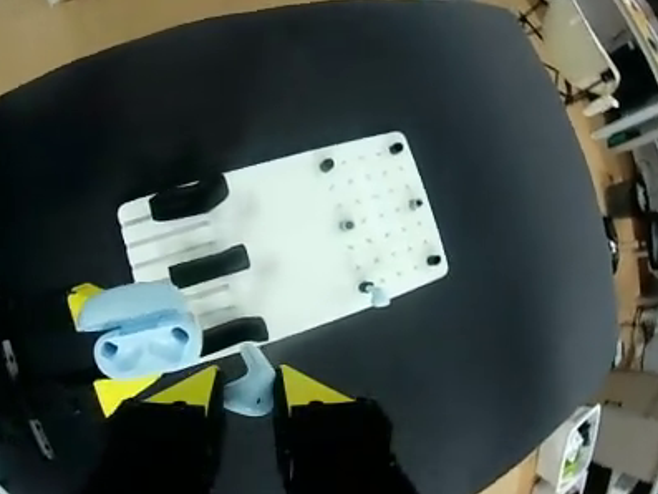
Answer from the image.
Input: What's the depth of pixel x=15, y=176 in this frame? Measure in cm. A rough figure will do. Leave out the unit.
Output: 24
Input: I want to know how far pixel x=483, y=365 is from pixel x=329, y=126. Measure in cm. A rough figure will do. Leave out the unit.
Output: 32
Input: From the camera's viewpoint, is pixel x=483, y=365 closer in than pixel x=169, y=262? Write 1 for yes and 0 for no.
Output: 0
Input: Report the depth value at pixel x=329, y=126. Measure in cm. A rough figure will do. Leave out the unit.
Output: 34
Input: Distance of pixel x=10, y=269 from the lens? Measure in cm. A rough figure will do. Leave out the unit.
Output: 24
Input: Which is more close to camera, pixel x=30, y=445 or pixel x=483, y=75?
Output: pixel x=30, y=445
